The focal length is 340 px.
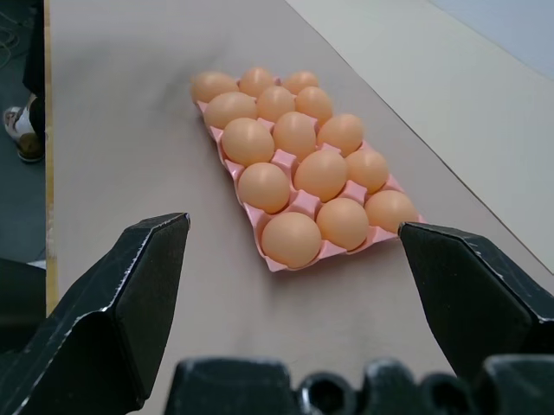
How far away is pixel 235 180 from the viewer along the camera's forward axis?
265 mm

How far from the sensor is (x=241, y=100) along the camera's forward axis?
1.026ft

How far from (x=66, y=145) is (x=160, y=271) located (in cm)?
29.3

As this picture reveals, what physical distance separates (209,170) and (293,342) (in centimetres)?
17.1

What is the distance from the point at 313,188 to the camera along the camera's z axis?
10.47 inches

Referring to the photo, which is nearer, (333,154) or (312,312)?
(312,312)

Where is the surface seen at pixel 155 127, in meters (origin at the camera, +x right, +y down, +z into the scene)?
(-0.118, -0.079, 0.341)

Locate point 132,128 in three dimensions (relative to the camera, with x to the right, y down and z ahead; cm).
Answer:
(-13.9, -7.7, 33.7)

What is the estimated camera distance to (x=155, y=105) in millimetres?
365

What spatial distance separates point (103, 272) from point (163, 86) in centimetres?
37.3

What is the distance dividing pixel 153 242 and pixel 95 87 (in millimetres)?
372

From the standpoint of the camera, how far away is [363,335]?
22.3 cm

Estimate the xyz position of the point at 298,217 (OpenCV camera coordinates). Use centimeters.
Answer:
(1.7, 0.8, 23.7)

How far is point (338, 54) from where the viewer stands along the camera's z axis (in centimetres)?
52.8

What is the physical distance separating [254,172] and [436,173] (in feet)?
0.702

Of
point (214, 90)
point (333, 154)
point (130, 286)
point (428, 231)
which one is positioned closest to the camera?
point (130, 286)

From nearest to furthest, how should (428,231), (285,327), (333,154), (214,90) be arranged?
(428,231), (285,327), (333,154), (214,90)

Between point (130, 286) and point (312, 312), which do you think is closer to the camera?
point (130, 286)

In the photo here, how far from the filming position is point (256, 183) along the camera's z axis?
250mm

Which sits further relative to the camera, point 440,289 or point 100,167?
point 100,167

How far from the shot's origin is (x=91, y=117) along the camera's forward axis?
0.340 m

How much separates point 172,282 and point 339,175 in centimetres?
20.4

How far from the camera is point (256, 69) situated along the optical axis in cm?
36.1
